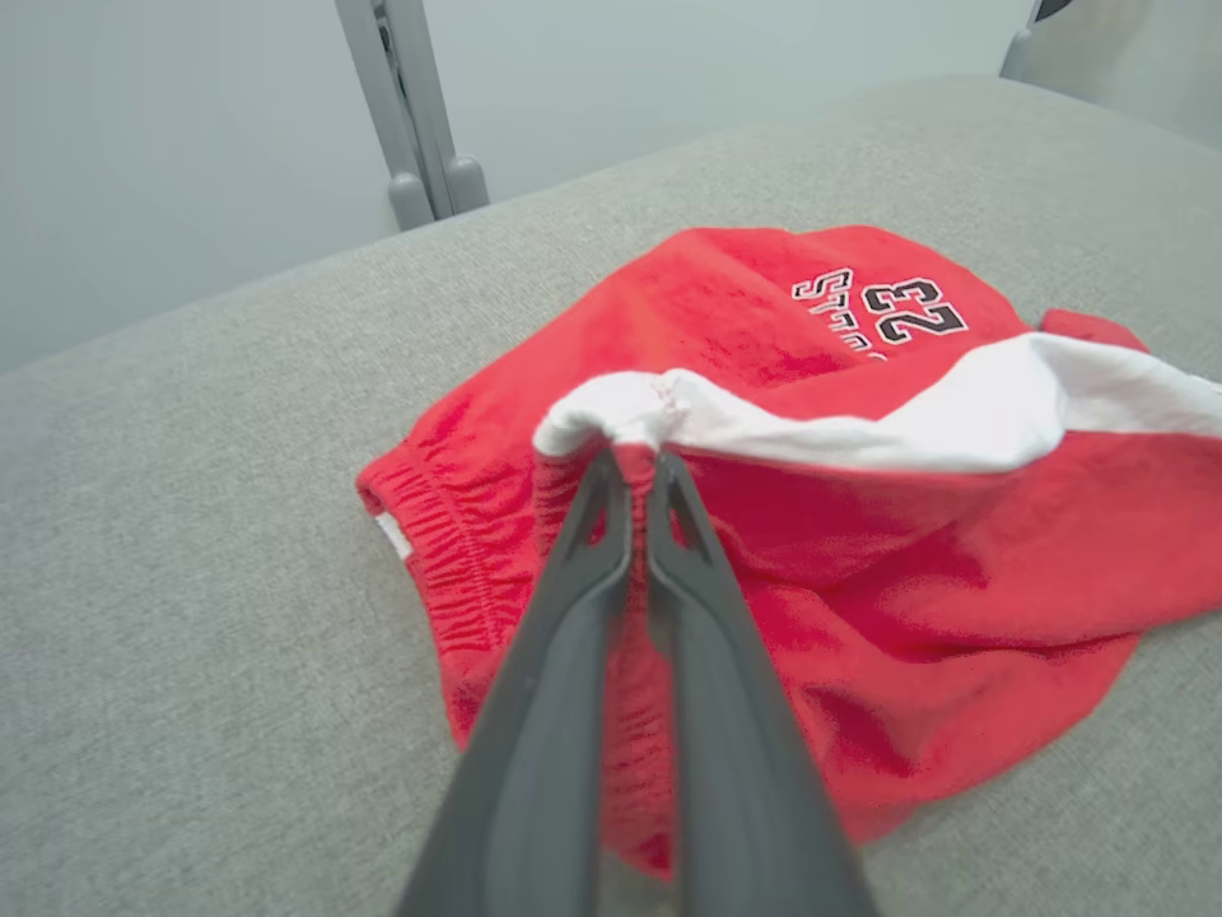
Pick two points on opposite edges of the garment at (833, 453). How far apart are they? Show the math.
True size ≈ 21.9 cm
Opposite edges: (714, 230), (1002, 769)
Size in pixels = √((1002 - 714)² + (769 - 230)²) = 611 px
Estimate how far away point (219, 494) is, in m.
0.22
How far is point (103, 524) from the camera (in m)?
0.22
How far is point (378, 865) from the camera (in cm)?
14.8
